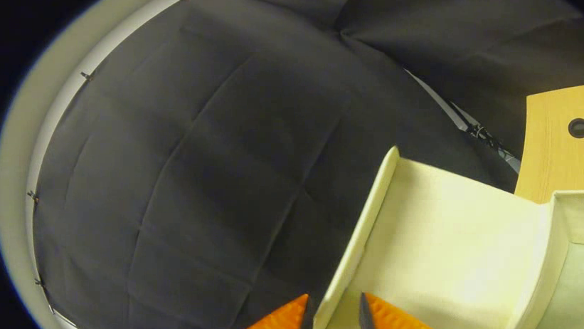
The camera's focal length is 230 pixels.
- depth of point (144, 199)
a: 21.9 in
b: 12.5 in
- a: 21.9 in
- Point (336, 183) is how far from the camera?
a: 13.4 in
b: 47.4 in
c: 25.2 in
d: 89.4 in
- c: 25.2 in
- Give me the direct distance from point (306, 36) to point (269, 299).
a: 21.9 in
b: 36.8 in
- b: 36.8 in
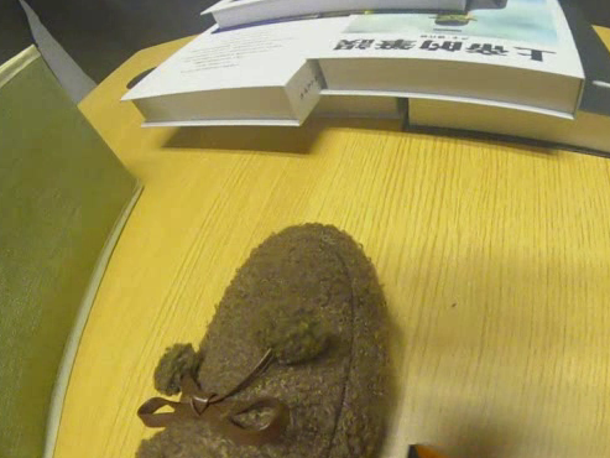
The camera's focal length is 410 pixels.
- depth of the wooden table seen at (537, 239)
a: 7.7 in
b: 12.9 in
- a: 7.7 in
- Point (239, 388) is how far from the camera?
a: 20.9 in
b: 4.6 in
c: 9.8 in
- b: 4.6 in
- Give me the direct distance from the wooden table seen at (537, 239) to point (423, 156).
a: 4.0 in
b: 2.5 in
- a: 4.0 in
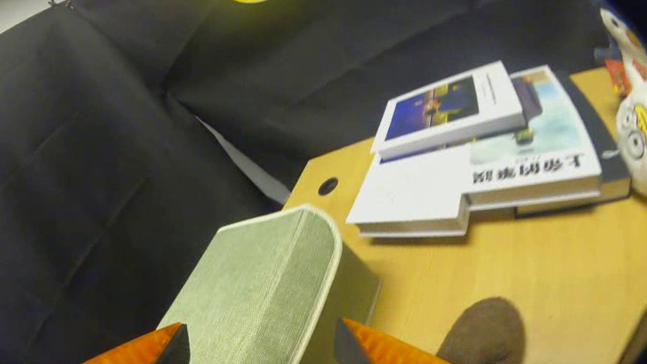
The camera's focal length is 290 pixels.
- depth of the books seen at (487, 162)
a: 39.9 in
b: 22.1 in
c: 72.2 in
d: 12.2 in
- d: 12.2 in
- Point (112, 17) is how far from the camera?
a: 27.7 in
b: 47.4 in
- a: 27.7 in
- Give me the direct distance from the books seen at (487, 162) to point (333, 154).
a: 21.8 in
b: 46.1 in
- a: 21.8 in
